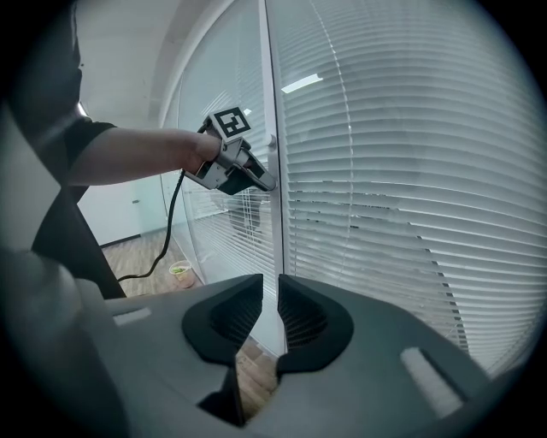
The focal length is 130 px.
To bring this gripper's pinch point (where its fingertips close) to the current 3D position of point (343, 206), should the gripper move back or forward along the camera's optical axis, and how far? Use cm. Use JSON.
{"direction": "forward", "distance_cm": 12.9}

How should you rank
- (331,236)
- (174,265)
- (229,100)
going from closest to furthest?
(331,236) → (229,100) → (174,265)

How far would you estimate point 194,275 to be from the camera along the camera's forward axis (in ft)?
3.699

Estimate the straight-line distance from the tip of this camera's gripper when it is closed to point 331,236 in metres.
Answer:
0.200

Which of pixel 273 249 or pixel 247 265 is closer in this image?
pixel 273 249

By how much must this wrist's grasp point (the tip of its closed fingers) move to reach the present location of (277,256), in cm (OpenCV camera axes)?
(1.2, 6.5, 24.7)

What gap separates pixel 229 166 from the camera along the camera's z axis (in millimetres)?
214

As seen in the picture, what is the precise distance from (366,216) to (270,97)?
0.345 meters

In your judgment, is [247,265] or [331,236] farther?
[247,265]

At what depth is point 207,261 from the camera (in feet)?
2.611

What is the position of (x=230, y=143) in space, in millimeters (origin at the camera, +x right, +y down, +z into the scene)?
(-76, -120, 195)

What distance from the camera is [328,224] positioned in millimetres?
261

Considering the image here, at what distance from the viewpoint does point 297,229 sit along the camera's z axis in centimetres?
31.1

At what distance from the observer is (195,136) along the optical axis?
0.169 meters

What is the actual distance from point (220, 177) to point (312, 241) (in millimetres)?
240

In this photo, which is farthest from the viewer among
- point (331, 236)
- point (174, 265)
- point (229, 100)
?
point (174, 265)

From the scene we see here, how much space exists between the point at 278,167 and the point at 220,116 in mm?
163

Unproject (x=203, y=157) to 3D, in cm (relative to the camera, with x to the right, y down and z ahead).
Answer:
(-12.1, -9.6, 19.1)

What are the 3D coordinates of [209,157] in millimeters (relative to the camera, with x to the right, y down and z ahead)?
(-111, -96, 193)

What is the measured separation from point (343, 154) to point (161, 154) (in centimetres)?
32.4

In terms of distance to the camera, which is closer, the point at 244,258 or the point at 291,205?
the point at 291,205

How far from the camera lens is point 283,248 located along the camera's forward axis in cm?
34.3

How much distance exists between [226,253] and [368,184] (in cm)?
58.5

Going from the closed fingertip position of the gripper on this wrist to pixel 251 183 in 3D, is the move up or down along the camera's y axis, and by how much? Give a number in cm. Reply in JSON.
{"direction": "up", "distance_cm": 11.9}

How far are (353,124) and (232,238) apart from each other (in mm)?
518

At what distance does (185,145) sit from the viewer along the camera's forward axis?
0.166 m

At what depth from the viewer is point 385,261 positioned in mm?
197
